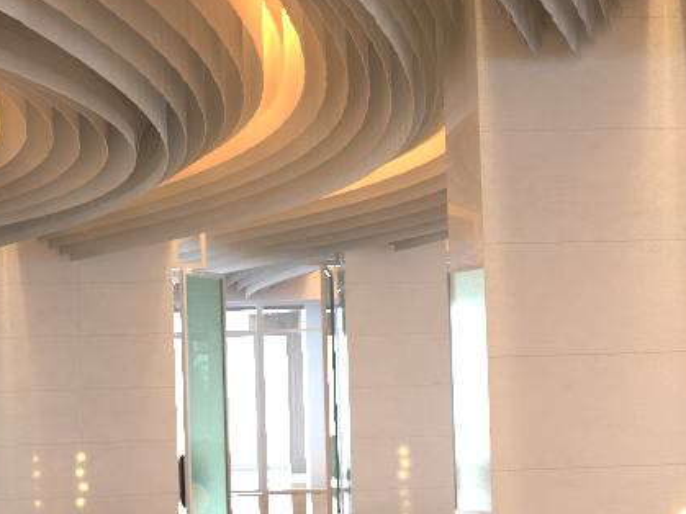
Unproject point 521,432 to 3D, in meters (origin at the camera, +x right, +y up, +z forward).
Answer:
(0.98, -0.97, 7.94)

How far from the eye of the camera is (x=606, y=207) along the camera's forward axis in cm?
811

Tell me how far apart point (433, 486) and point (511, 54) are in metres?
10.0

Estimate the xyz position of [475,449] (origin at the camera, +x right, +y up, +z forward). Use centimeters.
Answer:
(77, -112, 839)

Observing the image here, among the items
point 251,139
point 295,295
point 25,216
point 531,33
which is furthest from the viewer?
point 295,295

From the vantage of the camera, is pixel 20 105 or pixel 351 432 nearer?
pixel 20 105

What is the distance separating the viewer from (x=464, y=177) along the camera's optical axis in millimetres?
8646

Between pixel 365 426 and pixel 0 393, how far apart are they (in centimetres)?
442

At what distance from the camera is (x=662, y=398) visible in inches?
316

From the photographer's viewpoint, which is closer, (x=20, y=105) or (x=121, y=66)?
(x=121, y=66)

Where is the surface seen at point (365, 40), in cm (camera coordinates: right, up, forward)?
(14, 131, 900)

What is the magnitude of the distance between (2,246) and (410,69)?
8411 millimetres

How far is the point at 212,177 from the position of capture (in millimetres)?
14018

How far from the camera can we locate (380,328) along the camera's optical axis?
17582 mm

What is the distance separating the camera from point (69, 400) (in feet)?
57.4

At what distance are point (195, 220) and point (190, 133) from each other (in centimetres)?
332

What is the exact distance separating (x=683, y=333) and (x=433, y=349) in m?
9.59

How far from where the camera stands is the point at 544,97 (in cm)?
815

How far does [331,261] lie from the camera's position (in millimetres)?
18093

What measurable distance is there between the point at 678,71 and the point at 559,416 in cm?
205

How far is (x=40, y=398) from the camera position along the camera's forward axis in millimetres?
17460

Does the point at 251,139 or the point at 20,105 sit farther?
the point at 251,139

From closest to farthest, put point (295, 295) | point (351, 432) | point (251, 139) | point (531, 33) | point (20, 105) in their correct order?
point (531, 33), point (20, 105), point (251, 139), point (351, 432), point (295, 295)
